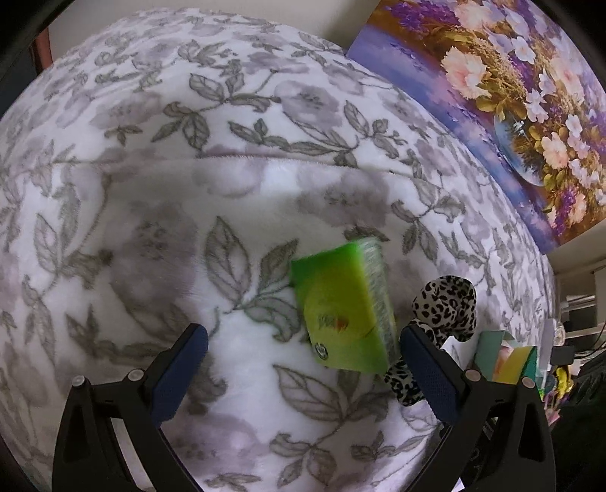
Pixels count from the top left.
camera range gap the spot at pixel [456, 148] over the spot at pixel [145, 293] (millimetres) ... 142
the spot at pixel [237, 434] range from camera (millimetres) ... 104
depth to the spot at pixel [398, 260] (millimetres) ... 165
